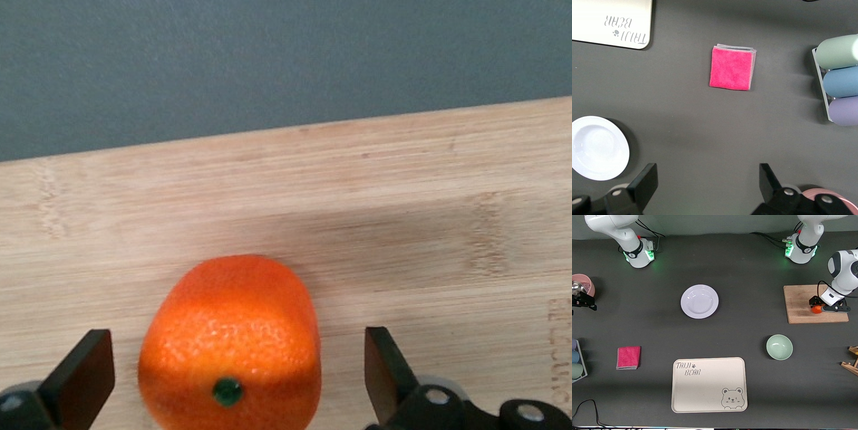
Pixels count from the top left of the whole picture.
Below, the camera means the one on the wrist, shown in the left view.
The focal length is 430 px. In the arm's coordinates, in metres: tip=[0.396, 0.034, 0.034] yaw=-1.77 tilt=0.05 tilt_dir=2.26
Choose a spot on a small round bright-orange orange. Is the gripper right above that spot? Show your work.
Small round bright-orange orange: pixel (229, 354)
Where the gripper would land: (240, 356)
Error right in the image ≈ 0.000 m
Error up in the image ≈ 0.015 m
Image right, in the arm's axes = (cos(yaw), sin(yaw)) = (cos(-1.77), sin(-1.77)) = (-0.198, -0.980)
Image up, in the arm's axes = (-sin(yaw), cos(yaw)) = (0.980, -0.198)
Move = error right × image right + error up × image up = 0.000 × (-0.198, -0.980) + 0.015 × (0.980, -0.198) = (0.015, -0.003) m
Goal = tip + move = (0.396, 0.034) + (0.015, -0.003) = (0.411, 0.031) m
Distance to move = √(0.015² + (-0.003)²) = 0.015 m
Lined up (within 0.02 m)? 0.015 < 0.02, so yes
